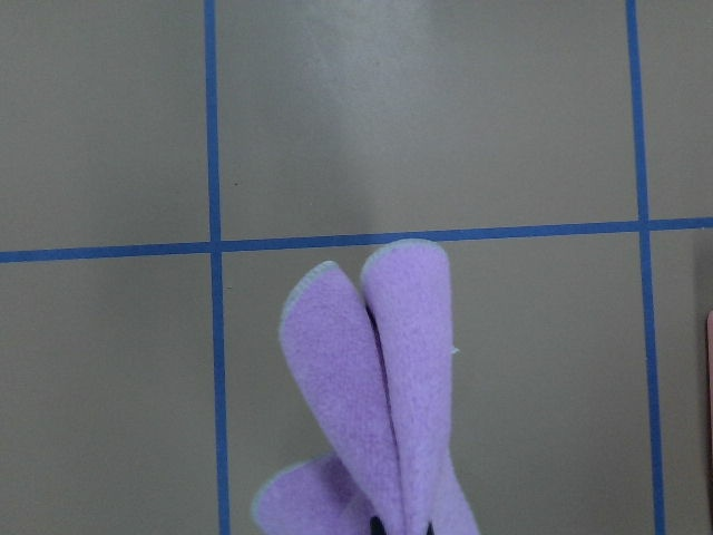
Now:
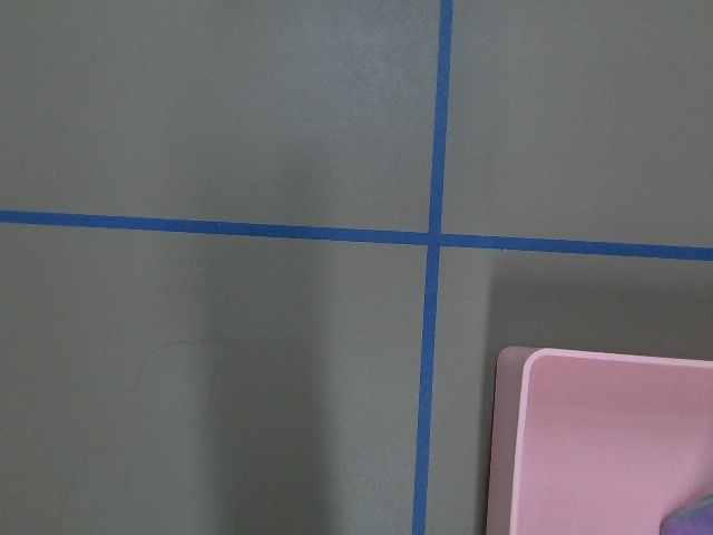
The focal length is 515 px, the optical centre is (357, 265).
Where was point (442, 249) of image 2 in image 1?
[651, 233]
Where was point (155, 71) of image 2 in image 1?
[387, 103]
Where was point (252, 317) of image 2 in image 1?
[499, 308]
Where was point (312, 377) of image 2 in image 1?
[556, 353]
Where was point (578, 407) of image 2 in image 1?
out of view
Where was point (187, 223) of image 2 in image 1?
[433, 233]
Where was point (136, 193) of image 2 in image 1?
[385, 212]
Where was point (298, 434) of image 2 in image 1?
[549, 402]
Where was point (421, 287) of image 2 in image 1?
[638, 266]
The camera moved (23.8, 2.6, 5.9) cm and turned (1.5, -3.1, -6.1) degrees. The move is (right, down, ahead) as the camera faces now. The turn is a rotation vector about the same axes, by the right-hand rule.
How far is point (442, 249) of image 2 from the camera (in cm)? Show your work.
Match in image 1: (651, 233)
Lens distortion: small
Corrected for the turn = (651, 233) rotated by (-1.5, 3.1, 6.1) degrees = (690, 280)
Parallax in x = 690 - 442 = 248 px
Pixels from centre = 690 - 357 = 333 px
Depth = (focal length × move right - pixels from centre × move ahead) / parallax = (515 × 23.8 - 333 × 5.9) / 248 = (12257 - 1964.7) / 248 = 10292.3 / 248 = 41.5 cm
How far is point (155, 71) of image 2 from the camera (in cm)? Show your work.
Match in image 1: (387, 103)
Lens distortion: small
Corrected for the turn = (387, 103) rotated by (-1.5, 3.1, 6.1) degrees = (431, 122)
Parallax in x = 431 - 155 = 276 px
Pixels from centre = 431 - 357 = 74 px
Depth = (focal length × move right - pixels from centre × move ahead) / parallax = (515 × 23.8 - 74 × 5.9) / 276 = (12257 - 436.6) / 276 = 11820.4 / 276 = 42.8 cm
